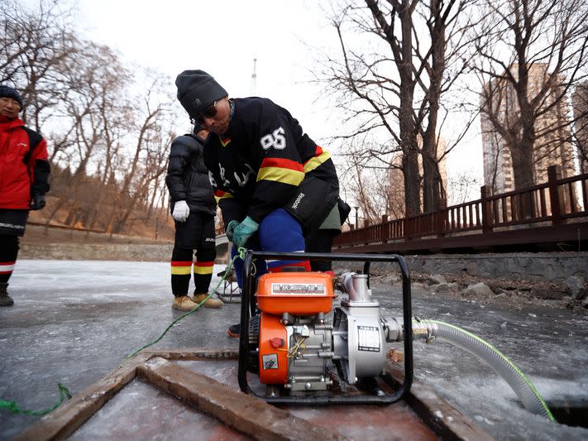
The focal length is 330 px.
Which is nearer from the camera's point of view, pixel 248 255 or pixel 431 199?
pixel 248 255

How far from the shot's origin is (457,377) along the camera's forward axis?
5.32ft

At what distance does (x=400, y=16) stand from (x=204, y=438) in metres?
14.4

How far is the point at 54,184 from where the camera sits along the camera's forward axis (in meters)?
28.7

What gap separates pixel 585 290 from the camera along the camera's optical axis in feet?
13.9

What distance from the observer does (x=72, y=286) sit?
5.19 m

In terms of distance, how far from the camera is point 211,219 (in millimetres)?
3622

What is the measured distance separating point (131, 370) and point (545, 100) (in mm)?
14953

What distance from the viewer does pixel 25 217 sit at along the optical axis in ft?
11.0

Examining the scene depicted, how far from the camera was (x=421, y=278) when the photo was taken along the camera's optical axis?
25.1ft

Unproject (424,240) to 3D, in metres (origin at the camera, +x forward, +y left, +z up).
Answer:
(9.68, -3.90, -0.59)

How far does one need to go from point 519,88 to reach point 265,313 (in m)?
14.6

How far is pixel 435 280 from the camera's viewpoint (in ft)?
21.7

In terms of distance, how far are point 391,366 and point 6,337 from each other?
2394mm

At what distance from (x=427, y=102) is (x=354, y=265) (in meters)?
6.65

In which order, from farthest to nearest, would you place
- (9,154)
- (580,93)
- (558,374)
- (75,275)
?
(580,93) > (75,275) > (9,154) > (558,374)

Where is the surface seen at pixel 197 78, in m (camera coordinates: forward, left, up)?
(1.90, 0.56, 0.82)

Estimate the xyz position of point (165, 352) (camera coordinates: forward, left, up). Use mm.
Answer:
(1647, 645, -661)

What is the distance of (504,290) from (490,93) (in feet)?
34.4

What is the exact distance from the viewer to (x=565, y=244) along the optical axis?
5776 millimetres

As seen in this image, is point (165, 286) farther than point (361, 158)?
No

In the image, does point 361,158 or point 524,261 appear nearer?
point 524,261

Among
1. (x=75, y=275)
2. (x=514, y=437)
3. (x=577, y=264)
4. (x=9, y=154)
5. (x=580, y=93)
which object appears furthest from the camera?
(x=580, y=93)
